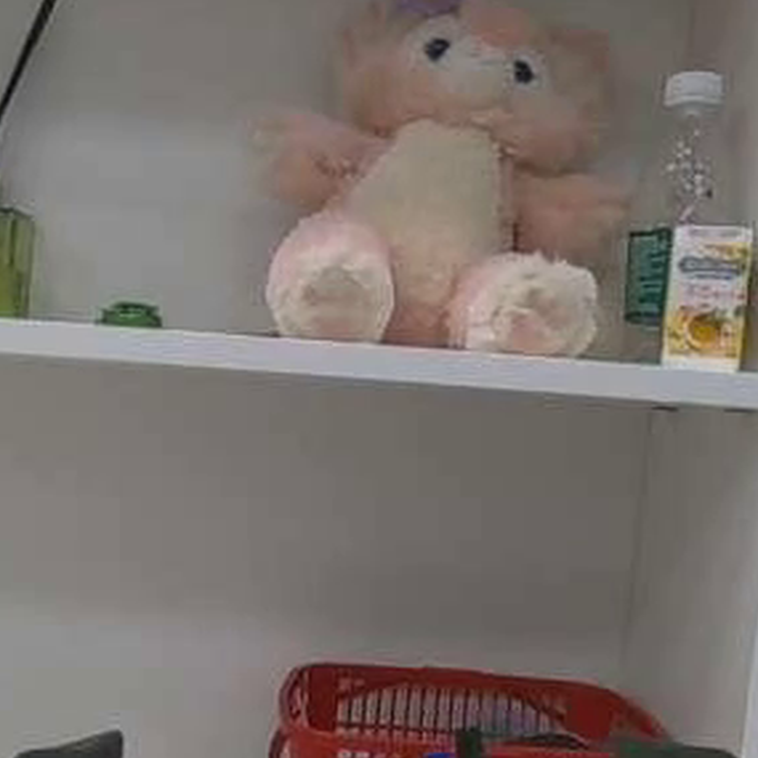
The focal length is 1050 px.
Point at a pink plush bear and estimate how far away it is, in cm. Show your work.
Location: (456, 230)
Edge pixels: (269, 147), (574, 170)
Size in the image = sqrt((574 - 269)^2 + (170 - 147)^2) = 306 px
Actual size ≈ 20.4 cm
Depth = focal length * actual size / size in the image = 1050 * 20.4 / 306 = 70.0 cm
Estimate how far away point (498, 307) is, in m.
0.57
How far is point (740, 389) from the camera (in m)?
0.54
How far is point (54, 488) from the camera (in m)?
0.79
